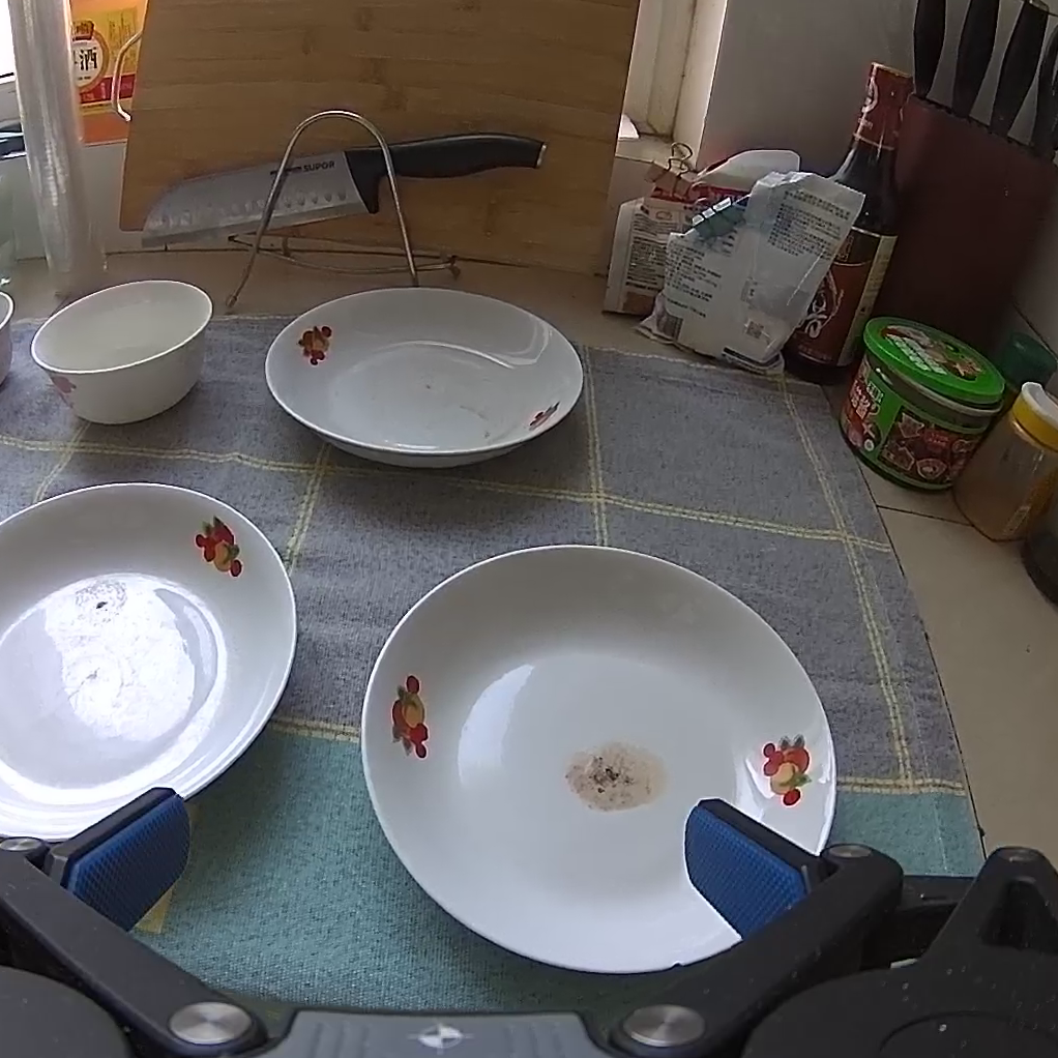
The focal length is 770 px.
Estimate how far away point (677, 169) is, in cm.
47.5
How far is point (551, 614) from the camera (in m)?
0.329
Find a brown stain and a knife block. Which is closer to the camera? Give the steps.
Brown stain: at (596, 755), depth ≈ 29.8 cm
Knife block: at (972, 160), depth ≈ 35.5 cm
Compare the depths: 29.8 < 35.5
Closer: brown stain
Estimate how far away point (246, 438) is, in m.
0.421
